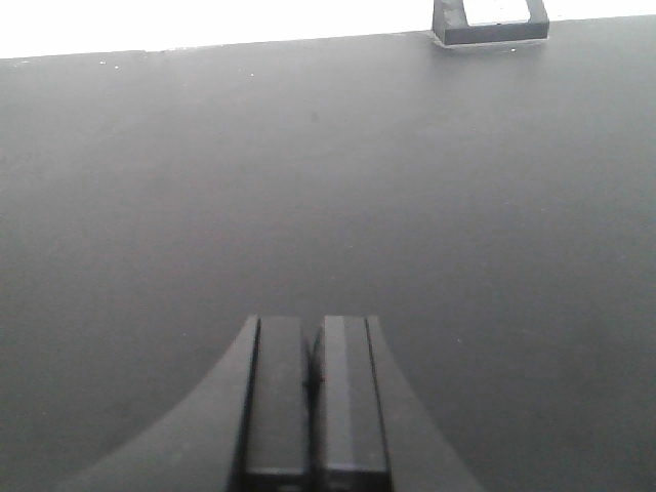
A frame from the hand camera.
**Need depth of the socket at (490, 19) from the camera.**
29.1 in

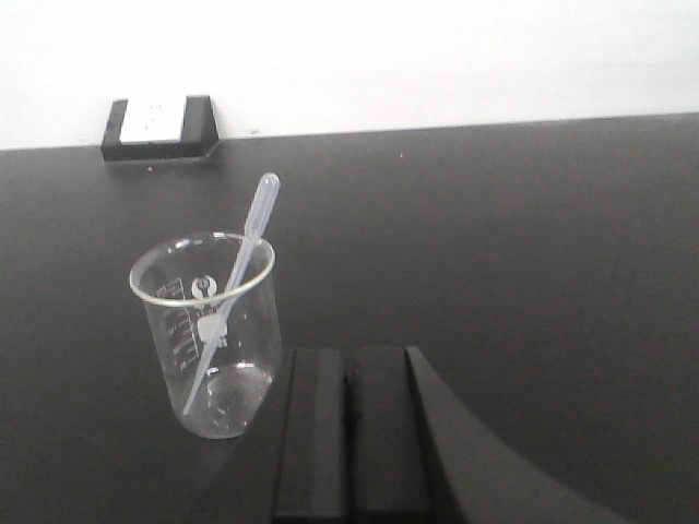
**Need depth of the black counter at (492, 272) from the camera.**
17.5 in

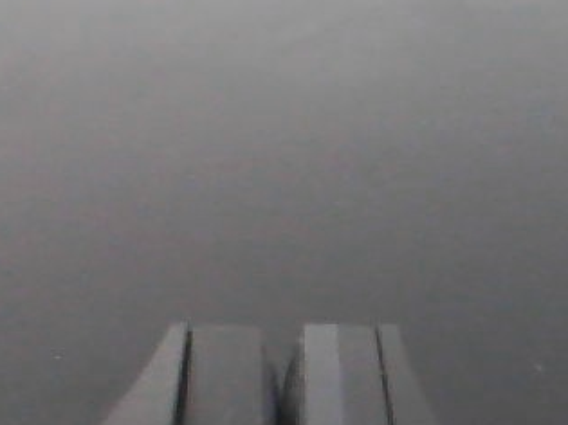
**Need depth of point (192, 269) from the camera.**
13.1 in

